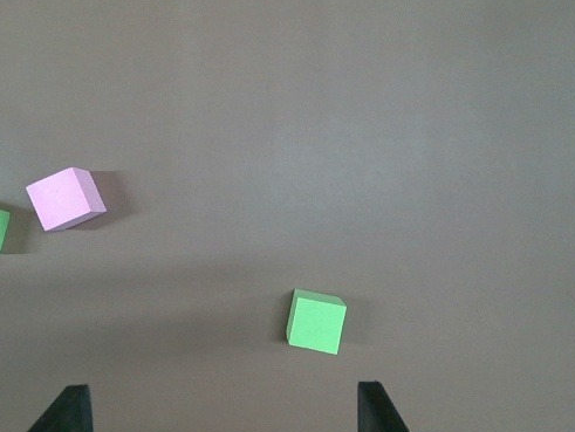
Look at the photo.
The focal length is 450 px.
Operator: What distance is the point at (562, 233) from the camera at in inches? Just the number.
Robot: 24.6
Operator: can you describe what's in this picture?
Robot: a gripper's two dark fingertips poke in at the bottom over a plain grey-brown surface with a green block, a light pink block and part of another green block at the left edge.
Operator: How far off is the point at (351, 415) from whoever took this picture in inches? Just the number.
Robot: 24.1
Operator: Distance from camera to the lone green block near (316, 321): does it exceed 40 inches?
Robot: no
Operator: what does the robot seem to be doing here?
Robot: probably picking up or sorting blocks
